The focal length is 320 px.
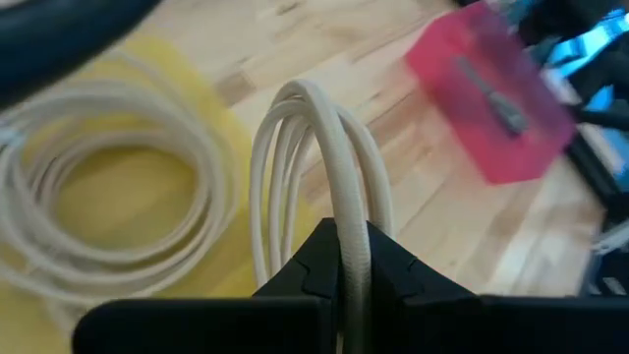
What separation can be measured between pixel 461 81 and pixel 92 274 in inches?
17.62

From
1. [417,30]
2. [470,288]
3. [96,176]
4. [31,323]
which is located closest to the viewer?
[31,323]

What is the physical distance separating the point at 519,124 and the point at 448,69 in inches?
6.49

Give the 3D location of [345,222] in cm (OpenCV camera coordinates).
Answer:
(0.7, 1.1, 8.1)

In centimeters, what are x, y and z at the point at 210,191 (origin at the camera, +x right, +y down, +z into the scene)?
(-8.6, 0.9, 25.8)

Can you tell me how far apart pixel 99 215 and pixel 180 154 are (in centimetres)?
7.7

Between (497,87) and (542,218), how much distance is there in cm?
23.5

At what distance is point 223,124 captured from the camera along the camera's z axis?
0.311m

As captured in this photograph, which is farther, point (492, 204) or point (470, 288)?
point (492, 204)

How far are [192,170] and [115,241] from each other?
0.270ft

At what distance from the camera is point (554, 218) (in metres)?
0.522

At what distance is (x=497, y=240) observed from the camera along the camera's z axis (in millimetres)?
443

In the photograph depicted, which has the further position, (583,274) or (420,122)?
(583,274)

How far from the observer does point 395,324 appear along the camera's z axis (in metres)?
0.061

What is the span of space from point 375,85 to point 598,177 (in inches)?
19.74

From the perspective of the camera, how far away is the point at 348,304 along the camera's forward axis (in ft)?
0.253

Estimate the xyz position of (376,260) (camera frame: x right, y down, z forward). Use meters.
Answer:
(0.014, 0.019, 0.075)

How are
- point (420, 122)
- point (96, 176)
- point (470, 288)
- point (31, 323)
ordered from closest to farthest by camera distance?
point (31, 323), point (96, 176), point (470, 288), point (420, 122)

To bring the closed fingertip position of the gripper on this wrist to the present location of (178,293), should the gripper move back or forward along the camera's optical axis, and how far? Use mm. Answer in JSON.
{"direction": "forward", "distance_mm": 145}

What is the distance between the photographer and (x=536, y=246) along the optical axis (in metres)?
0.479

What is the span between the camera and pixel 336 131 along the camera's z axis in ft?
0.296

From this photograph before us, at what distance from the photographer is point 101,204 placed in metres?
0.248

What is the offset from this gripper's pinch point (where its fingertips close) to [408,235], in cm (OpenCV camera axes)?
(9.8, 4.6, 26.7)

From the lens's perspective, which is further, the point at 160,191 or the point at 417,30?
the point at 417,30

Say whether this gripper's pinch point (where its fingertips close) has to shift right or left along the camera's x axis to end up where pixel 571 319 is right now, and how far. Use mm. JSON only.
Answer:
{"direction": "right", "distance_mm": 18}

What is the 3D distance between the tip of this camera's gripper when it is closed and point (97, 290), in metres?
0.200

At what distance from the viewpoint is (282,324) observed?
36 mm
